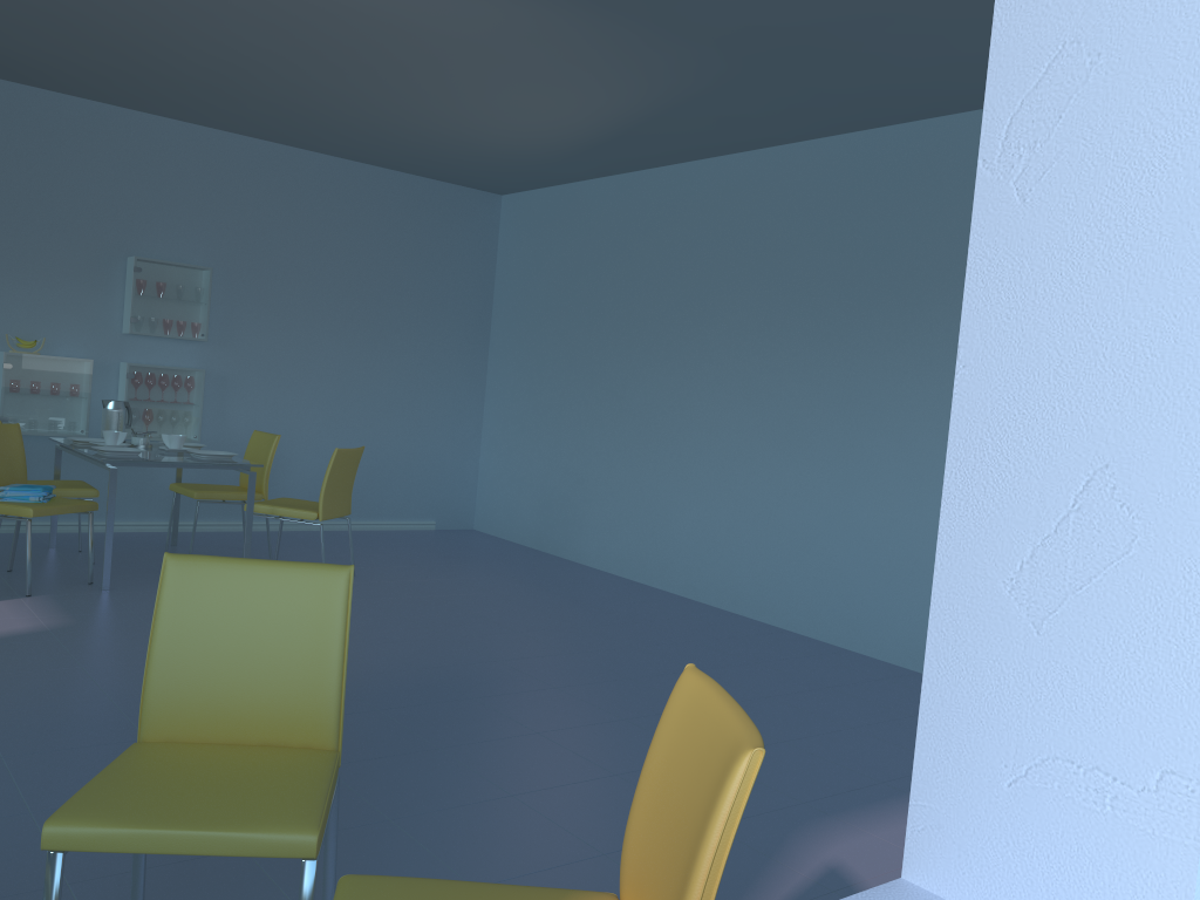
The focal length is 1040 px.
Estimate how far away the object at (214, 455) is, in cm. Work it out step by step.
Edge pixels: (185, 452), (236, 455)
Actual size ≈ 25.8 cm
Apparent size = √((236 − 185)² + (455 − 452)²) = 51 px
Distance from the camera = focal length × actual size / apparent size = 1040 × 25.8 / 51 = 526.1 cm
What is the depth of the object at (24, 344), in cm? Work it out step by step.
Edge pixels: (6, 341), (44, 344)
Actual size ≈ 21.4 cm
Apparent size = √((44 − 6)² + (344 − 341)²) = 38 px
Distance from the camera = focal length × actual size / apparent size = 1040 × 21.4 / 38 = 585.7 cm
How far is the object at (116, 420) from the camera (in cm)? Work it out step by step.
Edge pixels: (116, 400), (116, 445)
Actual size ≈ 24.3 cm
Apparent size = 445 − 400 = 45 px
Distance from the camera = focal length × actual size / apparent size = 1040 × 24.3 / 45 = 561.6 cm
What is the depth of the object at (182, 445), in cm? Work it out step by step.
Edge pixels: (162, 444), (203, 446)
Actual size ≈ 22.0 cm
Apparent size = √((203 − 162)² + (446 − 444)²) = 41 px
Distance from the camera = focal length × actual size / apparent size = 1040 × 22.0 / 41 = 558.0 cm
